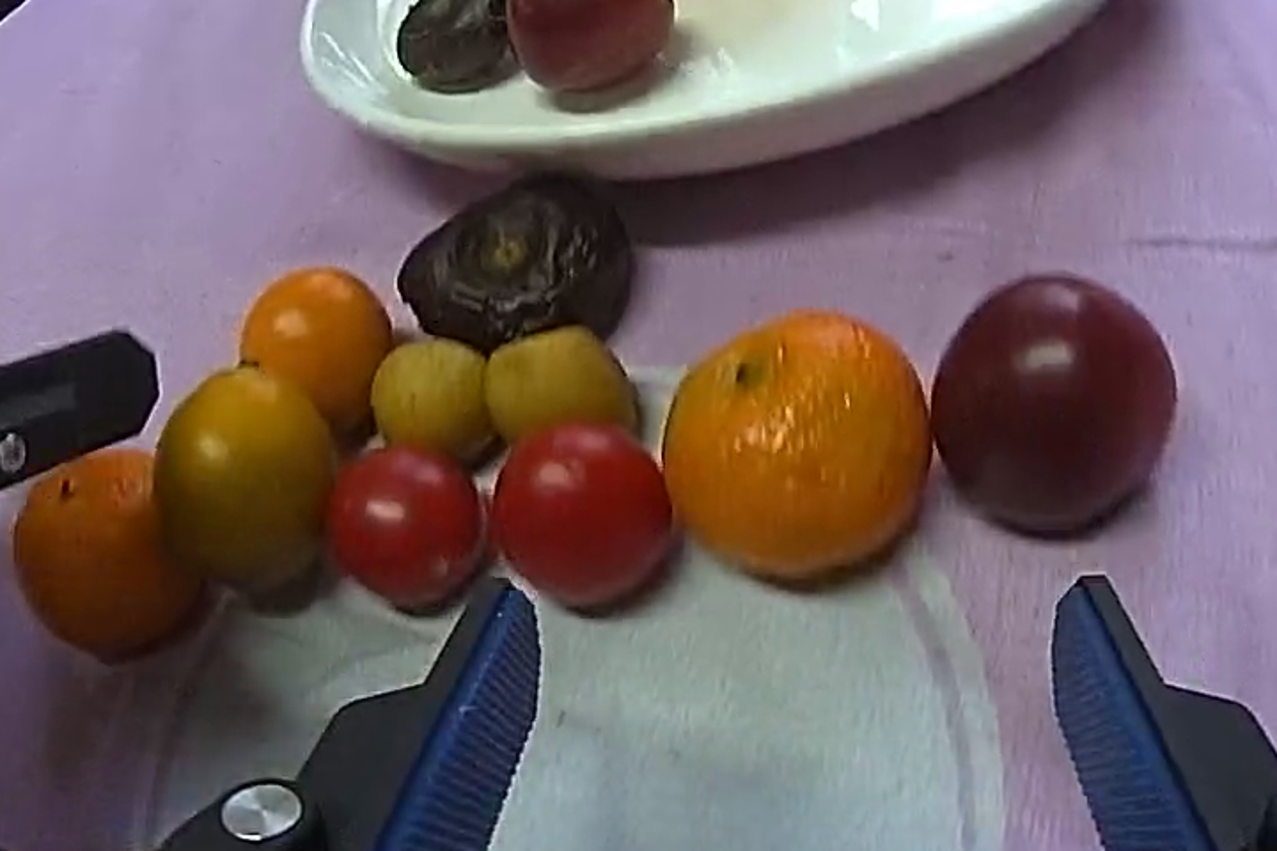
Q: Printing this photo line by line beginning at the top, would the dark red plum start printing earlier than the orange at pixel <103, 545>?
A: yes
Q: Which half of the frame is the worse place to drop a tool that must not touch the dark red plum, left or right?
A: right
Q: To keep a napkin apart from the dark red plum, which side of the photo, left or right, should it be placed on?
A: left
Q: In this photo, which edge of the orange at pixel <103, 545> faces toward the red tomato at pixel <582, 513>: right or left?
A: right
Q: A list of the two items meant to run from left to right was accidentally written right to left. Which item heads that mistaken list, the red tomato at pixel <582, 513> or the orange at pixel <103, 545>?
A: the red tomato
